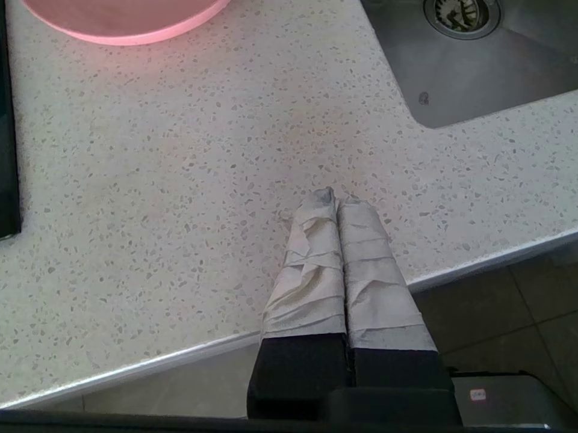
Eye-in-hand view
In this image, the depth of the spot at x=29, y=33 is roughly 33.0 cm.
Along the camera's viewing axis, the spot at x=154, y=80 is 30.6 cm out.
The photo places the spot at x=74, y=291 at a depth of 24.5 cm.
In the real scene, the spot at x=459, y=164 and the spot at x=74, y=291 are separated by 26.5 cm, point to point.
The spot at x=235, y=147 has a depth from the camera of 27.9 cm.
